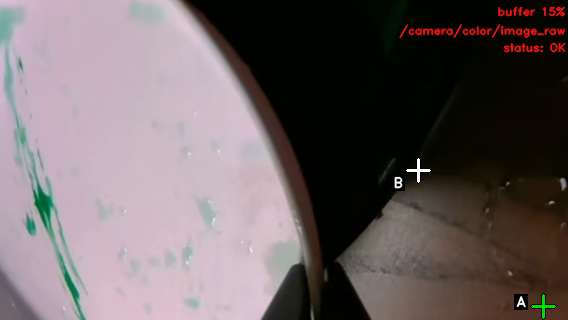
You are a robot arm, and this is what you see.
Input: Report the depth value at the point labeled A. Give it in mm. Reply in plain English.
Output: About 97mm.
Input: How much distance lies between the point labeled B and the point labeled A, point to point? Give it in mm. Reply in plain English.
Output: Looks like 52mm.
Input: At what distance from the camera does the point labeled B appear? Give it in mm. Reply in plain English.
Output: About 97mm.
